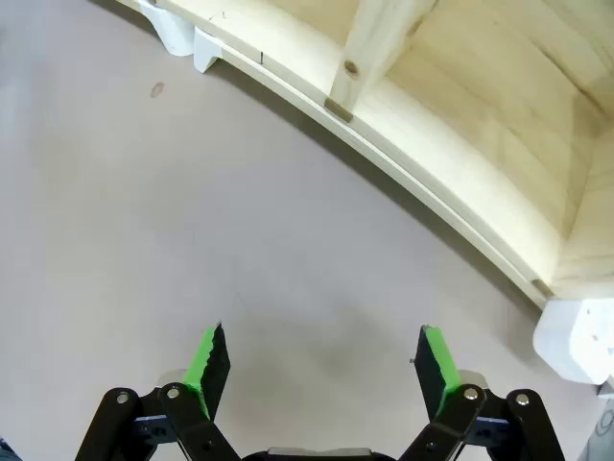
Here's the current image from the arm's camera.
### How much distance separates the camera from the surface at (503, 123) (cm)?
21.6 cm

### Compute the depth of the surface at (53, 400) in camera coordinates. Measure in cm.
21.1 cm

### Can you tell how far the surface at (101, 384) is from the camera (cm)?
22.1 cm

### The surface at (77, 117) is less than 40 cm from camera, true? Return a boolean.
true

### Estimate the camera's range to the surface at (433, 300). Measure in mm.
262 mm

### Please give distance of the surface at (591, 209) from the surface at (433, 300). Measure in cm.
14.8 cm

